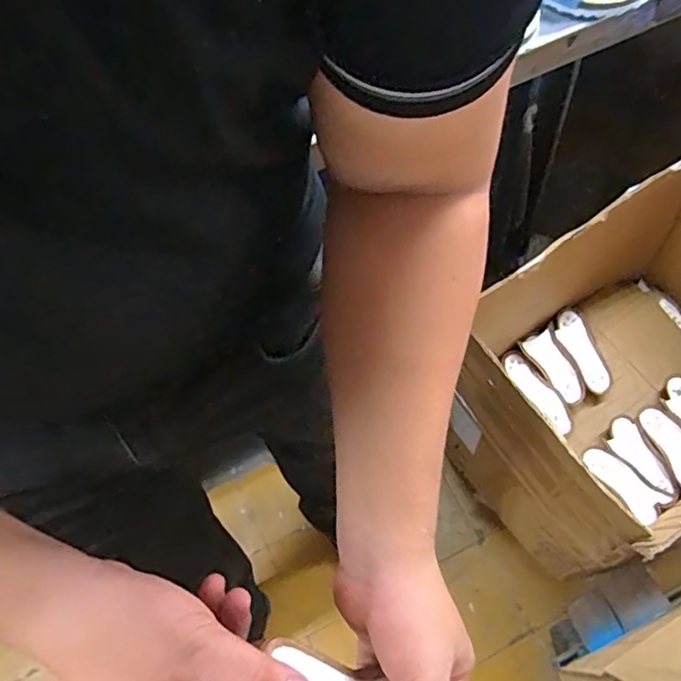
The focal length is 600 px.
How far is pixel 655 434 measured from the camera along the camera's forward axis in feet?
3.801

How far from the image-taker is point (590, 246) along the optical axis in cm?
130.2

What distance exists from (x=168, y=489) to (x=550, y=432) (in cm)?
52.2

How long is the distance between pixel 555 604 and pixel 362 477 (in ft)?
3.132

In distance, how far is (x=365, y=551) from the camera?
37.7 cm

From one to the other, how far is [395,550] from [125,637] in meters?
0.156

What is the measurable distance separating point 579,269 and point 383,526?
3.705ft

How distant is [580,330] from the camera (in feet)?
4.171

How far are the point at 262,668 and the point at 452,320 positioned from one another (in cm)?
22.1

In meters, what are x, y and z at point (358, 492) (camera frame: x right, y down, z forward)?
(0.013, 0.101, 0.386)

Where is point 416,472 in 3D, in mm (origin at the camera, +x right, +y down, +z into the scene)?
(50, 85, 373)

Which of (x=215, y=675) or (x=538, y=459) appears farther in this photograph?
(x=538, y=459)

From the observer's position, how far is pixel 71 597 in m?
0.303

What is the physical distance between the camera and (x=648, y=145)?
181.6 cm

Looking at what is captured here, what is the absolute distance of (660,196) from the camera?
116.7cm

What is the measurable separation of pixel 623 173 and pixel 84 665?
1.996 meters

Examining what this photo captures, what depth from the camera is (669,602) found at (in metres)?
0.859

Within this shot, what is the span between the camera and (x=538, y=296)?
1.327 m

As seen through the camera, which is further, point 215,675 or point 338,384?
point 338,384

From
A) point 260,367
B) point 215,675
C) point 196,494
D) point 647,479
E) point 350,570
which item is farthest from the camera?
point 647,479

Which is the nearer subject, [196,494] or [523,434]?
[196,494]

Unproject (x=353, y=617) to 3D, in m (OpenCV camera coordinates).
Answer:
(0.009, 0.186, 0.386)

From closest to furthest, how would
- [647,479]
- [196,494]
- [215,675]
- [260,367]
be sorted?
[215,675] → [260,367] → [196,494] → [647,479]
